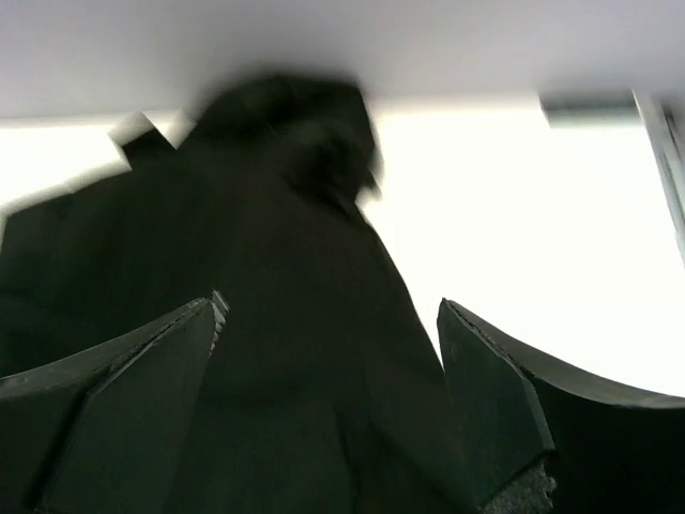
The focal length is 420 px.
foreground pick, the spot at (x=379, y=405) vs the spot at (x=466, y=92)	the spot at (x=379, y=405)
more remote of the spot at (x=207, y=276) and the spot at (x=99, y=23)	the spot at (x=99, y=23)
Distance (the spot at (x=379, y=405), the spot at (x=466, y=92))	16.4 inches
estimated 3D distance, the spot at (x=99, y=23) to the spot at (x=207, y=276)	13.5 inches
